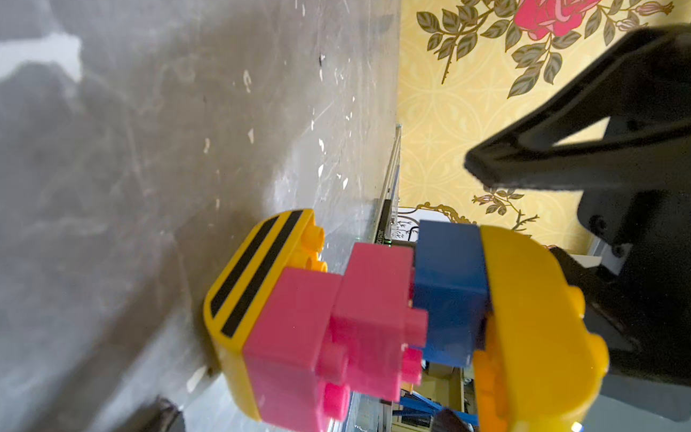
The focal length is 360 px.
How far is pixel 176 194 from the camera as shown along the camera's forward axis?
0.277ft

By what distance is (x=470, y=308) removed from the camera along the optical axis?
0.101 meters

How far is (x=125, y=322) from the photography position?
71 mm

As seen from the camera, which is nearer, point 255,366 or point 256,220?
point 255,366

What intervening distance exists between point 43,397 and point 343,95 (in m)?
0.227

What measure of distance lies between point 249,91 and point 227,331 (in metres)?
0.073

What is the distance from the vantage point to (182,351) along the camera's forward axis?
92 millimetres

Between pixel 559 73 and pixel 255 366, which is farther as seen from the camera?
pixel 559 73

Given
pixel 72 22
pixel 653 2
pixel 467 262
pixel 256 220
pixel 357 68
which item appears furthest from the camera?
pixel 653 2

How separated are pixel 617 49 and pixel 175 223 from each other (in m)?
0.165

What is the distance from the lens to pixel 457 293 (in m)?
0.100

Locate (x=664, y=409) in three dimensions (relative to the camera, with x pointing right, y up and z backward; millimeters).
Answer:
(110, -64, -139)

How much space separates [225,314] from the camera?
94 mm

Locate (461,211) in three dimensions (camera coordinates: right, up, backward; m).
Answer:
(0.238, 0.008, -0.798)

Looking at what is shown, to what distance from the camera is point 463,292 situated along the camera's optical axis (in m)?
0.100

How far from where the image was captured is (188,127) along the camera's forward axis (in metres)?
0.087
